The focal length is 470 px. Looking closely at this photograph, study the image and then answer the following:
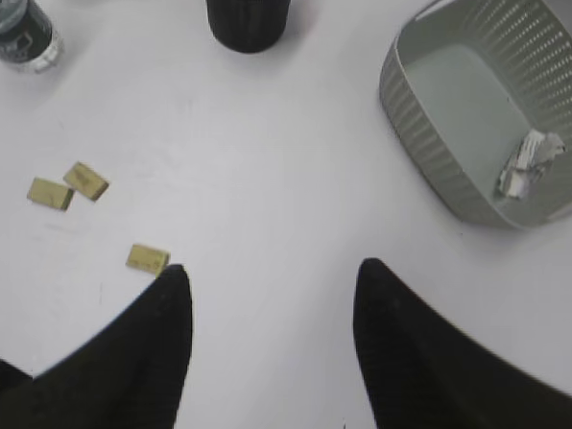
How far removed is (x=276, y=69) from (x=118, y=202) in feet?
0.65

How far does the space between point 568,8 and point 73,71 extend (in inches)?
19.45

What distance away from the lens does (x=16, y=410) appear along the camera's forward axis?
6.3 cm

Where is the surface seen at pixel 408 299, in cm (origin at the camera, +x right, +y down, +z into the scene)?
(2.5, 1.8, 9.8)

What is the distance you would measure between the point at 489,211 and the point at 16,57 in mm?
417

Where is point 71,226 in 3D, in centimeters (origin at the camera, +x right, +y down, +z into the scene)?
(-19.5, 1.0, 42.9)

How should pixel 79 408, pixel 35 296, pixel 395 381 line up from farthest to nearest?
1. pixel 35 296
2. pixel 395 381
3. pixel 79 408

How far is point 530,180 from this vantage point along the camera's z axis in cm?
45.9

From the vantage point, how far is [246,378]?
43.1cm

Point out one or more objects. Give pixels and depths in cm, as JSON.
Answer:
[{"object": "waste paper", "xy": [528, 162], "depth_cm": 45.3}]

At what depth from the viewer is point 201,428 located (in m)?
0.42

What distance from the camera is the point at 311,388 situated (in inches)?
17.14

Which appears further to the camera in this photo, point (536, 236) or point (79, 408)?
point (536, 236)

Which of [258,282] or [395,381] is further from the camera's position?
[258,282]

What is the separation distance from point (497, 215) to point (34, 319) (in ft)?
1.32

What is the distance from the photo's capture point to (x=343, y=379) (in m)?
0.44

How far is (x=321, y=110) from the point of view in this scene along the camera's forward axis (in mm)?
462

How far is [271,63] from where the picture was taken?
1.514 ft
